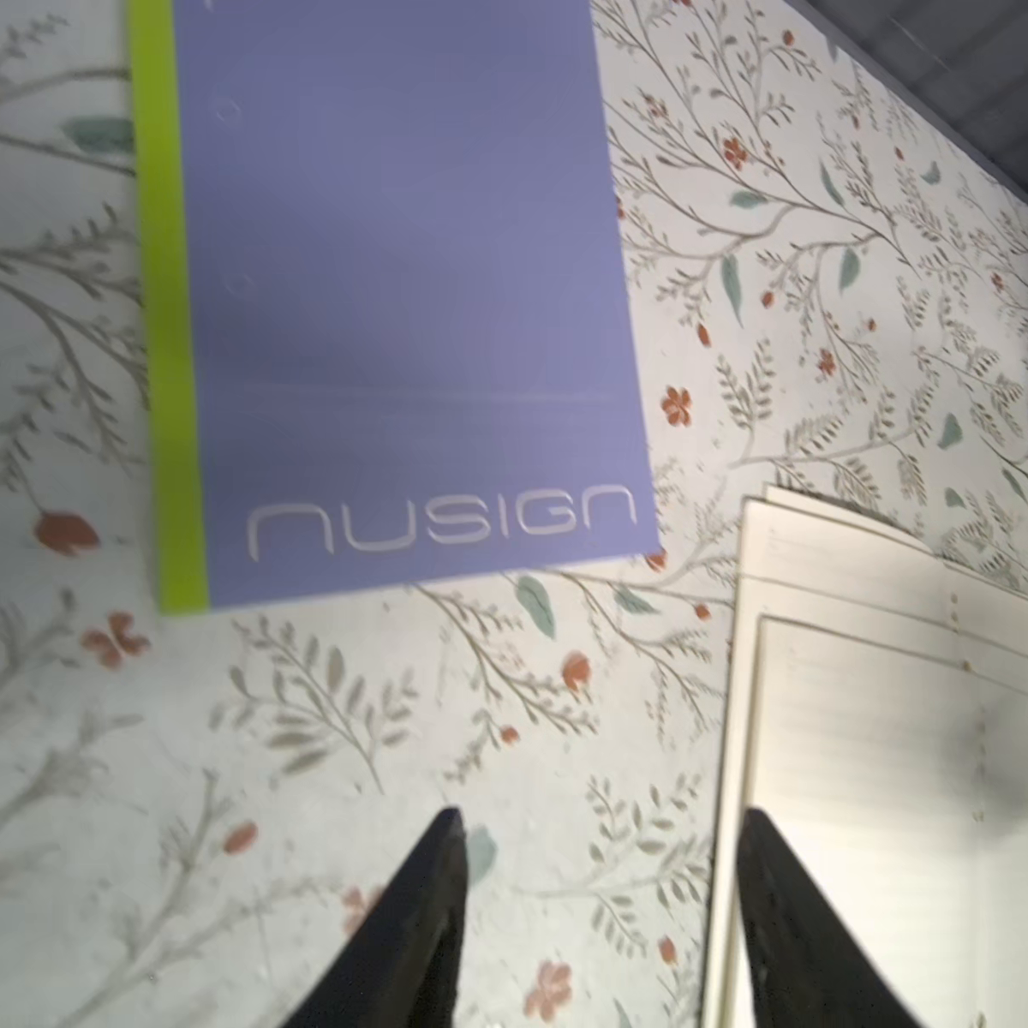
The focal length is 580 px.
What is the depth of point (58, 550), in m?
0.136
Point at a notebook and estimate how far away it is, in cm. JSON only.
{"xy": [397, 426], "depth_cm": 17.9}
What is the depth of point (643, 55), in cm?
25.6
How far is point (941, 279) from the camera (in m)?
0.377
